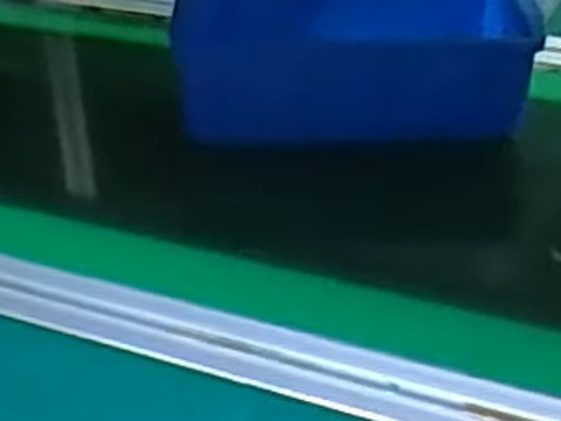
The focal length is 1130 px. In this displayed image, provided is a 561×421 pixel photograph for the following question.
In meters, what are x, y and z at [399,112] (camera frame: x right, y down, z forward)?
(0.065, -0.054, 0.648)

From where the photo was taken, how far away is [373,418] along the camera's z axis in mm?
463

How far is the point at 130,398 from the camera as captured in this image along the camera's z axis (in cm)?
47.3

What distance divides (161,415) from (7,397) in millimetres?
67

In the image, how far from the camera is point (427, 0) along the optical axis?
711 millimetres

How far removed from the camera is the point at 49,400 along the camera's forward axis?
0.471 m

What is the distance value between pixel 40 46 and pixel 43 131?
0.243 ft

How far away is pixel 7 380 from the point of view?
1.575 feet

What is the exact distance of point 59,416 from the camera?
46.0 centimetres

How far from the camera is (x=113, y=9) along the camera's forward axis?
0.838 meters

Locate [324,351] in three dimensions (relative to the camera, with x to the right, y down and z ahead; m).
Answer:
(0.019, 0.062, 0.505)

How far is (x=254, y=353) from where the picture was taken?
0.501 metres

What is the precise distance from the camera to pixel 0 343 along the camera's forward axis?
50.4 centimetres

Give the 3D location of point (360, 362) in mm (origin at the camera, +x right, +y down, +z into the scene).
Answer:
(34, 66, 498)
